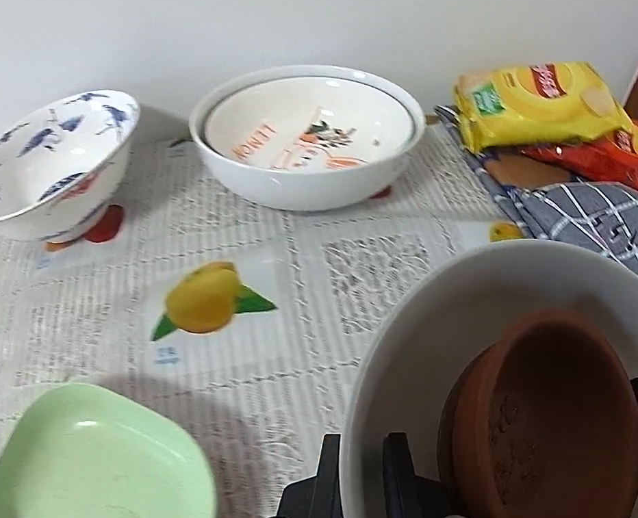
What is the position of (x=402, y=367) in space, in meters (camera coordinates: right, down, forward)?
(0.021, 0.028, 0.104)

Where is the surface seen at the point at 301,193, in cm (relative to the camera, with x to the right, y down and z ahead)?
(-1.3, -4.7, 30.5)

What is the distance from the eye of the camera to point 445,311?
11.0cm

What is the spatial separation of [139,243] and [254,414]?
0.180m

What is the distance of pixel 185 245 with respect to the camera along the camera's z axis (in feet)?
1.077

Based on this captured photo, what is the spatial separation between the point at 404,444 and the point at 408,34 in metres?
0.442

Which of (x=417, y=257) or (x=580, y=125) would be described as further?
(x=580, y=125)

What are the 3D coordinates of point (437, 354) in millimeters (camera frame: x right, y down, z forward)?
(33, 26, 111)

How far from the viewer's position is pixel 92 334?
0.891ft

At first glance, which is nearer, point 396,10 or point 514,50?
point 396,10

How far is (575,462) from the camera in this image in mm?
100

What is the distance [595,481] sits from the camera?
93 mm

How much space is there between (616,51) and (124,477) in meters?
0.725

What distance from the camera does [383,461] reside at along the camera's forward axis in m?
0.091

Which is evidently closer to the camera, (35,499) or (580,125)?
(35,499)

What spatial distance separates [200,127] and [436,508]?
0.336m

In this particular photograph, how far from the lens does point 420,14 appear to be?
0.397 metres

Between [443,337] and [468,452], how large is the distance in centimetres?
3.8

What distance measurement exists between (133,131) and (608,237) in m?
0.404

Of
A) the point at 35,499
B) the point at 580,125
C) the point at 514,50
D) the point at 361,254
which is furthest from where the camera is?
the point at 514,50

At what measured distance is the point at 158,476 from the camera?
20.1 centimetres

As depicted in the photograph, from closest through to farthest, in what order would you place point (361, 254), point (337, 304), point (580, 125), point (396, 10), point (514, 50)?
1. point (337, 304)
2. point (361, 254)
3. point (580, 125)
4. point (396, 10)
5. point (514, 50)

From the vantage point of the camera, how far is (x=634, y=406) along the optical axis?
97 millimetres
